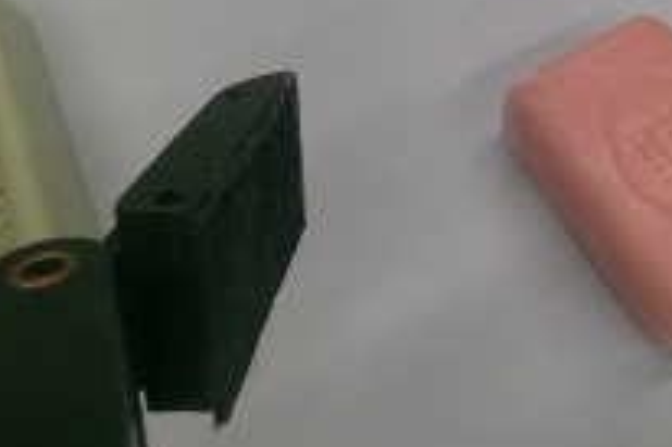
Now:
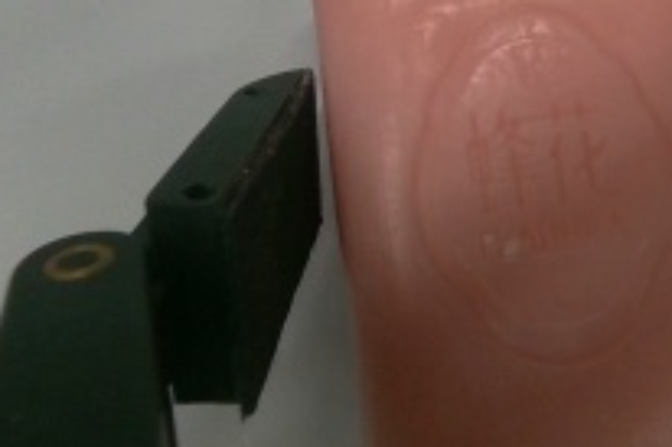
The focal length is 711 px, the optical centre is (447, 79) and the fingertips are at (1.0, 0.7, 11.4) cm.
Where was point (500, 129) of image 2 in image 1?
[645, 135]
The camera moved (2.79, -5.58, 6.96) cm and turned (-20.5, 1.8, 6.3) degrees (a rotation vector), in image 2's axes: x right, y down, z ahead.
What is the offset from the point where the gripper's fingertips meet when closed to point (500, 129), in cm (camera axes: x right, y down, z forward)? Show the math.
In image 1: (645, 135)
Lens distortion: small
Corrected for the turn = (645, 135) rotated by (20.5, -1.8, -6.3) degrees = (619, -146)
Disparity in y = -146 − 129 = -275 px
Pixels from centre = -146 − 79 = -225 px
Depth = (focal length × move down − pixels from centre × move ahead) ÷ disparity = (711 × (-5.58) − (-225) × 6.96) ÷ (-275) = (-3967.38 − (-1566)) ÷ (-275) = -2401.38 ÷ (-275) = 8.7 cm
Right of the camera = (x − centre x) × depth ÷ focal length = (500 − 447) × 8.7 ÷ 711 = 0.6 cm
Down from the camera = (y − centre y) × depth ÷ focal length = (129 − 79) × 8.7 ÷ 711 = 0.6 cm
Offset = (right, down, depth) − fingertips = (0.6, 0.6, 8.7) − (1.0, 0.7, 11.4) = (-0.4, -0.1, -2.7) cm
Between the fingers? yes
